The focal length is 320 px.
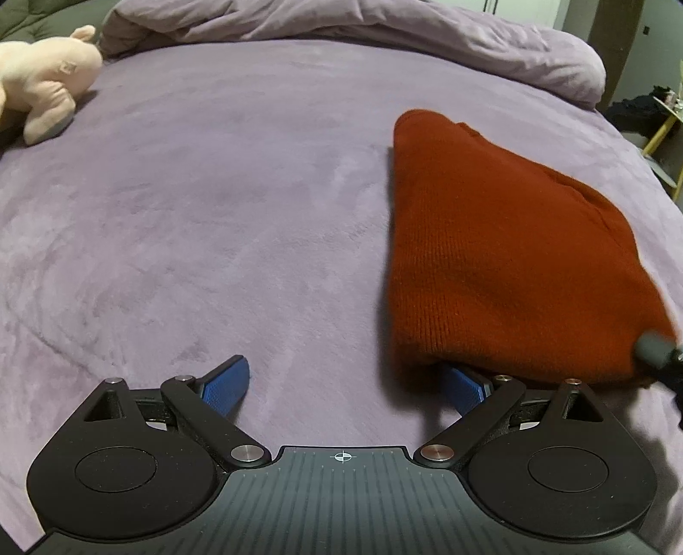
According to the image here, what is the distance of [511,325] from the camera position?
0.458 ft

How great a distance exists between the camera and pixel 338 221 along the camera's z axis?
23.4 cm

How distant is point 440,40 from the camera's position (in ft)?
2.06

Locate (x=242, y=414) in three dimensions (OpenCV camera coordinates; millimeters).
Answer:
(-50, 69, 145)

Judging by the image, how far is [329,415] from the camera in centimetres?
14.9

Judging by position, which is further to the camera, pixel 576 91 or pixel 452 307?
pixel 576 91

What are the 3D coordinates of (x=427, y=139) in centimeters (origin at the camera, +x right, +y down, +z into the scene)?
(7.1, -11.4, 24.0)

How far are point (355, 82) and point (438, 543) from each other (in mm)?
543

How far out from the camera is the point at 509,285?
149 millimetres

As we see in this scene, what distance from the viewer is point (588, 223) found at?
189 millimetres

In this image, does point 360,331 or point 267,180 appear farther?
point 267,180

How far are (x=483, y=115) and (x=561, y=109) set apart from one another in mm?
362

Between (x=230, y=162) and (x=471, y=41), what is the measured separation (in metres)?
0.73

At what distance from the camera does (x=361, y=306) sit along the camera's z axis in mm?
189

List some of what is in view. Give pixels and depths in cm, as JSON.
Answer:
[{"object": "wide bed", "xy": [254, 204], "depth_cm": 24.2}, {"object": "red sweater", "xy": [504, 255], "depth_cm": 15.8}]

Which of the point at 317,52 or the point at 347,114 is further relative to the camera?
the point at 317,52

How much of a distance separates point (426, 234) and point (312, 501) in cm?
15.4

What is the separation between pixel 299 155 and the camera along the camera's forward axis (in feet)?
0.96
